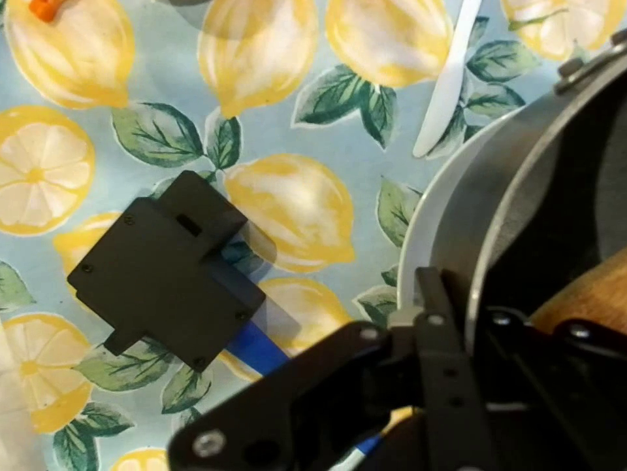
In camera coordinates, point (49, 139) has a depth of 302 millimetres.
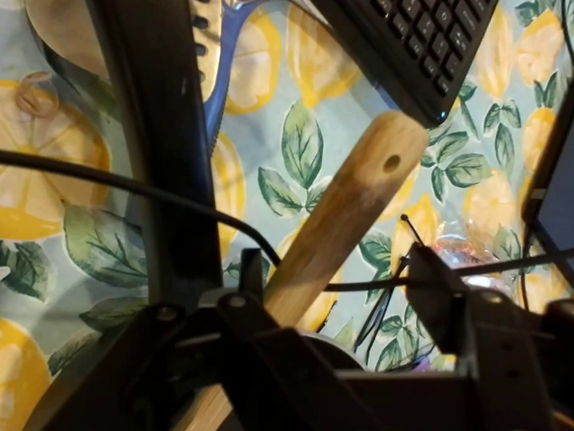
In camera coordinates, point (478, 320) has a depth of 111 millimetres.
